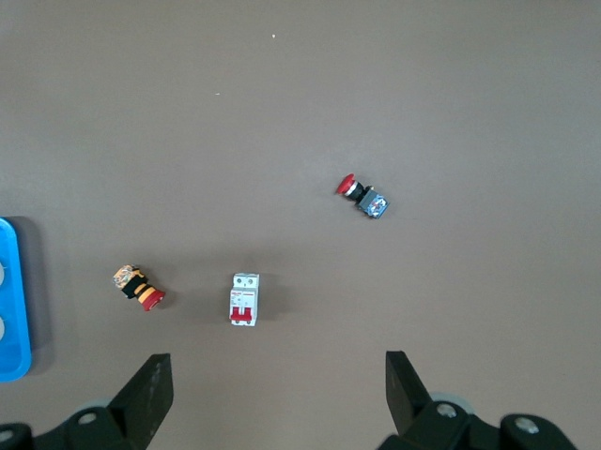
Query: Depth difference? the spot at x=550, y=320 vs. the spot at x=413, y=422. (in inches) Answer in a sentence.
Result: Relative to the camera, the spot at x=550, y=320 is deeper than the spot at x=413, y=422 by 20.1 inches.
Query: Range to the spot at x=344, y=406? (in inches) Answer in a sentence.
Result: The camera is separated from the spot at x=344, y=406 by 24.2 inches.
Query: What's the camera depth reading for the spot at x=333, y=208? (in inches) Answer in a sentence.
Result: The distance between the lens and the spot at x=333, y=208 is 23.4 inches.
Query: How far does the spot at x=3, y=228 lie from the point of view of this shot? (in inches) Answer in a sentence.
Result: The photo places the spot at x=3, y=228 at a depth of 21.9 inches.
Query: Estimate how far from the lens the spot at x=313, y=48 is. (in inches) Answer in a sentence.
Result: The estimated depth of the spot at x=313, y=48 from the camera is 22.8 inches.
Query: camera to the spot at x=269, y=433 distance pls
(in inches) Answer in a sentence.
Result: Looking through the camera, the spot at x=269, y=433 is about 24.2 inches away.
